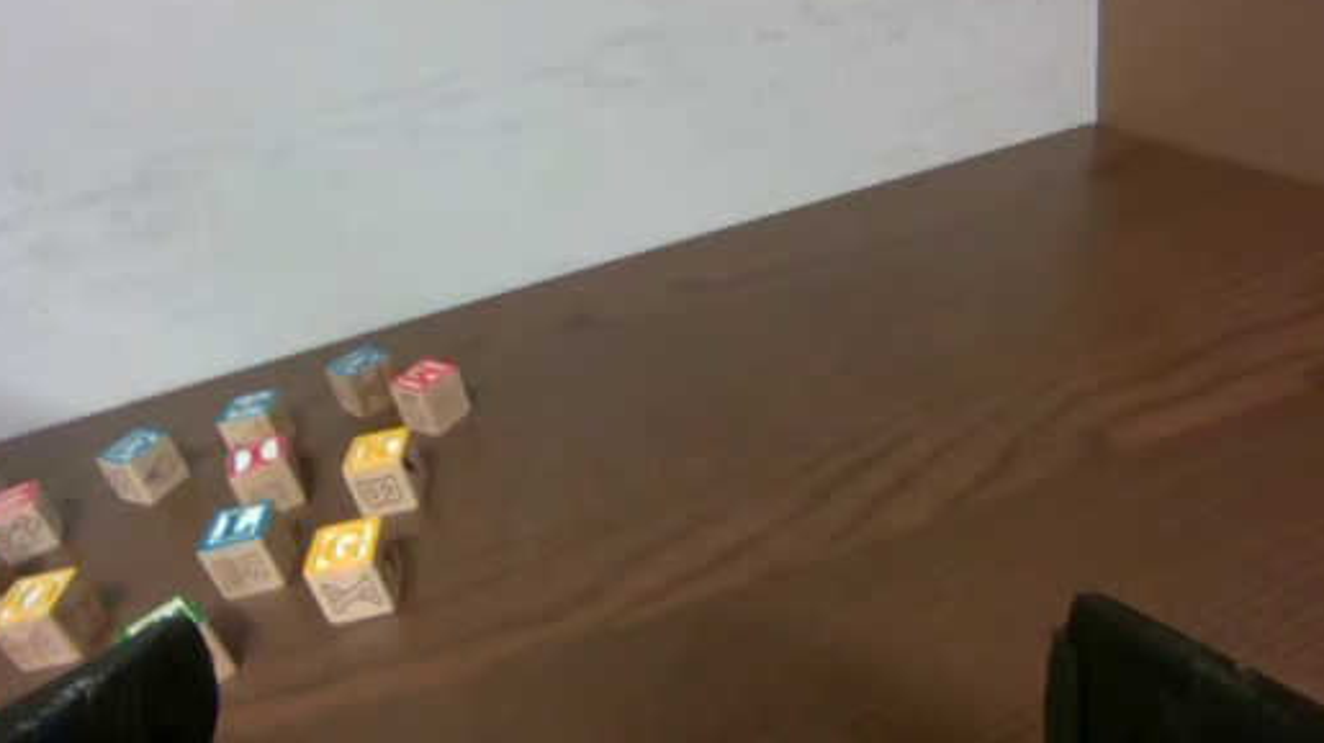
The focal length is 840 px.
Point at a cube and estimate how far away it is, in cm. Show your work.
Position in the image: (142, 464)
Edges: (123, 438), (164, 494)
Size in pixels = √((164 − 123)² + (494 − 438)²) = 69 px
Actual size ≈ 3.9 cm
Distance from the camera = focal length × actual size / size in pixels = 840 × 3.9 / 69 = 47.5 cm
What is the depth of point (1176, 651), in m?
0.08
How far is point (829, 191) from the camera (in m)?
0.65
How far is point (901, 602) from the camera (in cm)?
30.6
